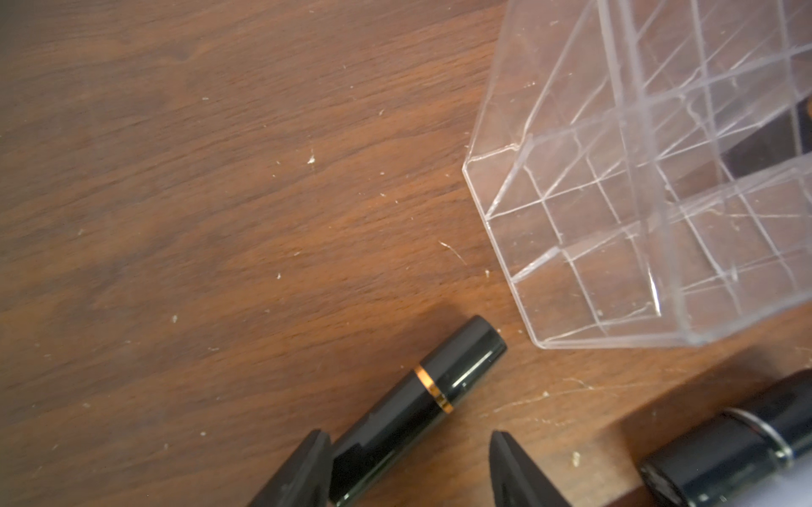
fingertips → the black gold-banded lipstick at (426, 395): 1.5 centimeters.
